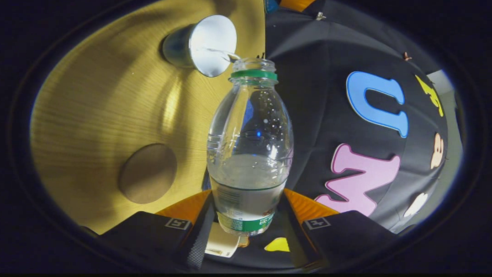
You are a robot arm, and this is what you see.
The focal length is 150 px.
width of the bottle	62 mm.
